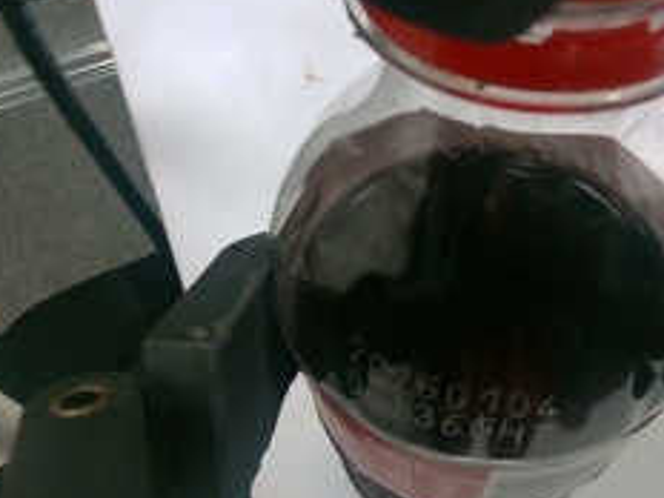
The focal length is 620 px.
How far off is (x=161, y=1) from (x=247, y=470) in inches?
12.27

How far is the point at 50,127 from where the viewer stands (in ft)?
3.564

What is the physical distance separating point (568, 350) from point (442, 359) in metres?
0.015

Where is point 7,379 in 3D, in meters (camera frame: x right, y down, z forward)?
(-0.148, 0.060, 0.314)

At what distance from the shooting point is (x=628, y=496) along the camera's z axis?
181 millimetres

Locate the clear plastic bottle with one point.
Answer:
[493, 321]

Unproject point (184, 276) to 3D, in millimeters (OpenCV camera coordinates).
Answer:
(-55, 10, 249)

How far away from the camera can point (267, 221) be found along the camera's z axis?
10.05 inches

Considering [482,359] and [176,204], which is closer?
[482,359]

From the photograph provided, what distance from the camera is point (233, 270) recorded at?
0.302ft

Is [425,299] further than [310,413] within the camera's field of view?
No

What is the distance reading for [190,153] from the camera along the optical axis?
11.07 inches

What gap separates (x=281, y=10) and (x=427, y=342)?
0.928 ft

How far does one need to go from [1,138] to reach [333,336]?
1152 millimetres

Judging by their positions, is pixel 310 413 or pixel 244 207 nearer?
pixel 310 413

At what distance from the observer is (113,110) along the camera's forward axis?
1.094 m

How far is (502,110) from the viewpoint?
60 millimetres

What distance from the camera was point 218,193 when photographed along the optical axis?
0.876 ft
